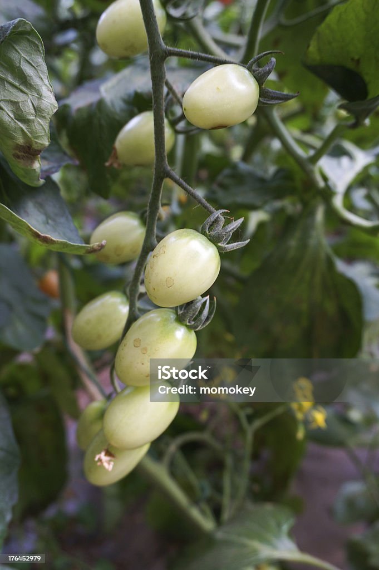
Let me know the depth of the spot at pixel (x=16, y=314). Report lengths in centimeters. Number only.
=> 59.0
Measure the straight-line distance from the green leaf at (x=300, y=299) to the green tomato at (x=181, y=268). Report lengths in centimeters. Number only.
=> 27.3
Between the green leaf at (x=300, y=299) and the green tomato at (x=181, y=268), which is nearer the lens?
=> green tomato
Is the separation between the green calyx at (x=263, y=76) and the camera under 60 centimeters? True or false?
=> true
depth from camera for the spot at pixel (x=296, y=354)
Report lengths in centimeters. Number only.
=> 55.0
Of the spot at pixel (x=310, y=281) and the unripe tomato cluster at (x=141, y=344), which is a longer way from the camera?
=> spot at pixel (x=310, y=281)
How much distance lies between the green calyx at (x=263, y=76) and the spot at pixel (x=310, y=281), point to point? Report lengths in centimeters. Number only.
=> 26.8
